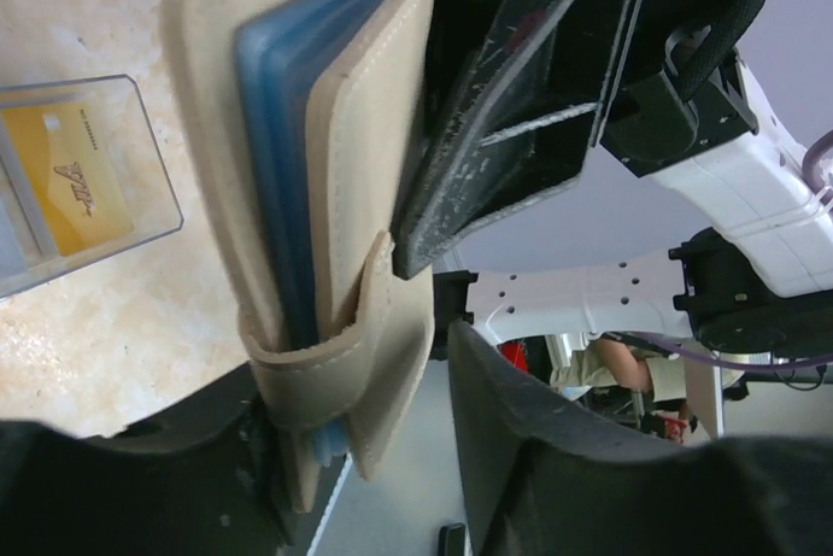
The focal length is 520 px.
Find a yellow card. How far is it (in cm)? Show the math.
Position in the image: (53, 136)
Edges: (41, 105), (97, 244)
Size in the image = √((97 − 41)² + (244 − 105)²) = 150 px
True size ≈ 8.5 cm
Distance = focal length × true size / size in the image = 520 × 8.5 / 150 = 29.5 cm
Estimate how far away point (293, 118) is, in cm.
7.5
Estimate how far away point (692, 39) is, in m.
0.223
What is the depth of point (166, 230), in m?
0.393
